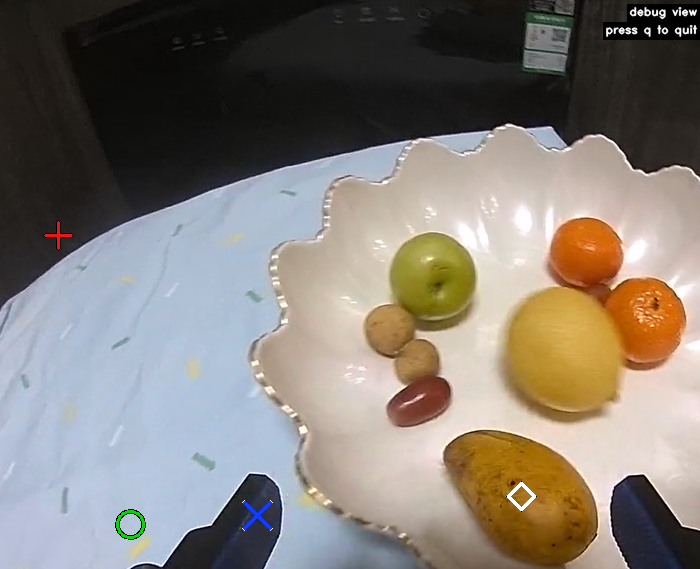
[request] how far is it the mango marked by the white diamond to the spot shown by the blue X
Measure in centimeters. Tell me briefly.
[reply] Straight line: 9.8 centimeters.
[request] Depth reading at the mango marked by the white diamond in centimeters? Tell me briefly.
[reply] Somewhere near 14.7 centimeters.
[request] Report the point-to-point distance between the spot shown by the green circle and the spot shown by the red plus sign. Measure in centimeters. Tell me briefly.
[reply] Around 50.6 centimeters, point to point.
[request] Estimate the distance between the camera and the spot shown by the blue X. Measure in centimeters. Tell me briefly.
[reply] 9.6 centimeters.
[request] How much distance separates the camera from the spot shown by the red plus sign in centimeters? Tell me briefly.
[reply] That's 58.1 centimeters.
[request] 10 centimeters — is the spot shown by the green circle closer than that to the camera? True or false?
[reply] False
